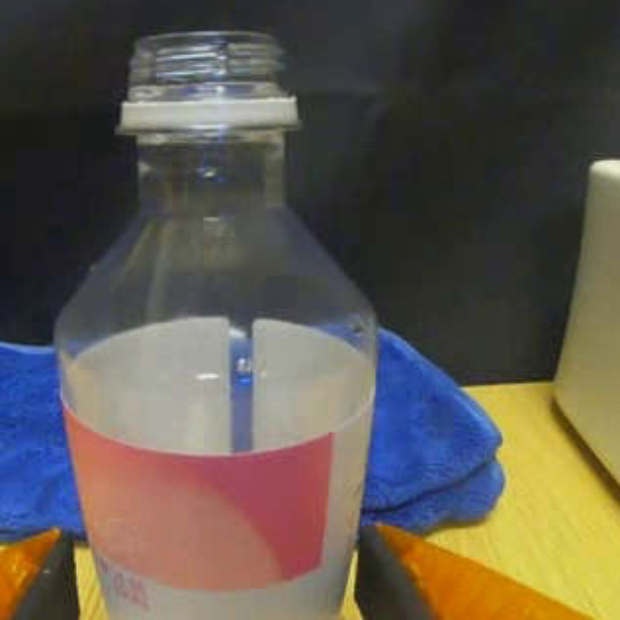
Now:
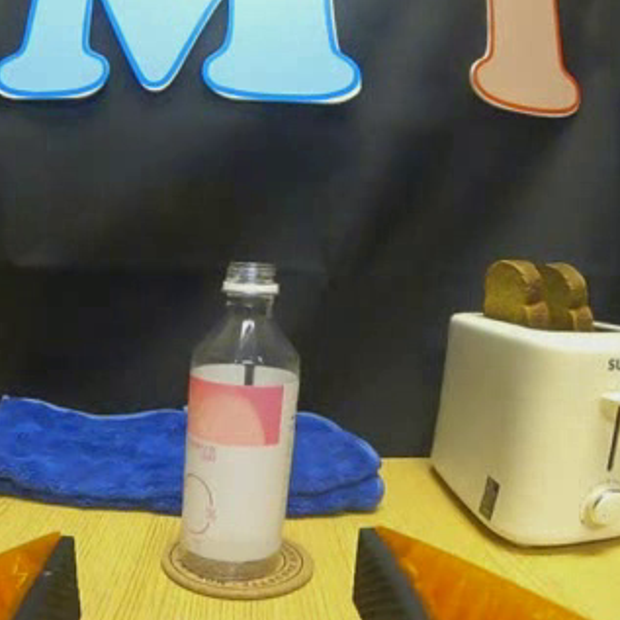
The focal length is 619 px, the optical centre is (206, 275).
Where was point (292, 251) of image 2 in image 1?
[321, 60]
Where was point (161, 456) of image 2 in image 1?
hidden
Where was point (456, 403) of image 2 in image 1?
[608, 315]
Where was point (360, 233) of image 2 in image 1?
[431, 38]
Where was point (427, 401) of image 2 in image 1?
[546, 304]
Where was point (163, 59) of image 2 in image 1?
out of view
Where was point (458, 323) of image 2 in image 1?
[609, 177]
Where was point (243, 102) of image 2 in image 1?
out of view
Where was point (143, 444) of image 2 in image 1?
hidden
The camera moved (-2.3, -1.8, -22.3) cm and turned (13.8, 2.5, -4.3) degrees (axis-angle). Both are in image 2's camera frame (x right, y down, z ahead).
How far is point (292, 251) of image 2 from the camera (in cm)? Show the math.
Same point in image 1: (321, 60)
Lens distortion: too large to triangulate
Estimated depth ≈ 56.0 cm
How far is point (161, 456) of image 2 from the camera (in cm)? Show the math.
Same point in image 1: hidden, so can't triangulate
Estimated depth ≈ 46.1 cm
